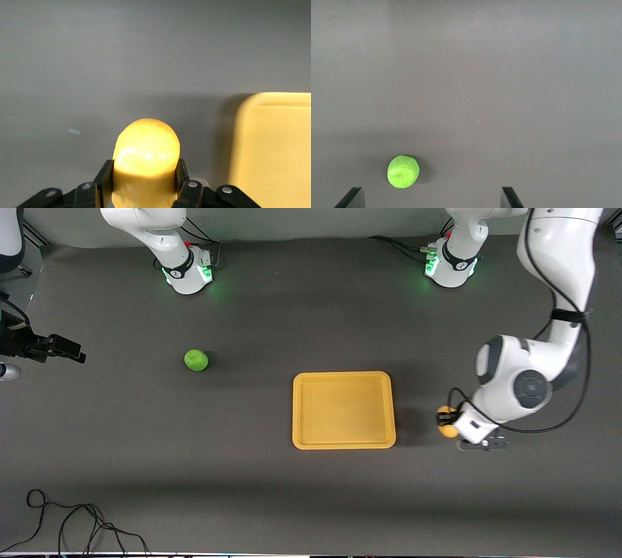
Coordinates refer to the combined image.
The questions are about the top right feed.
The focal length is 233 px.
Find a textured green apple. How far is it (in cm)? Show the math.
Pixel: (404, 172)
Edges: (403, 155), (403, 188)
Size in the image = 188 - 155 = 33 px
Real size: about 7.8 cm
Depth = focal length * real size / size in the image = 233 * 7.8 / 33 = 55.1 cm
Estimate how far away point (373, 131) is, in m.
0.583
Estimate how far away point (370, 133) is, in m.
0.585
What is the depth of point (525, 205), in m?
0.624
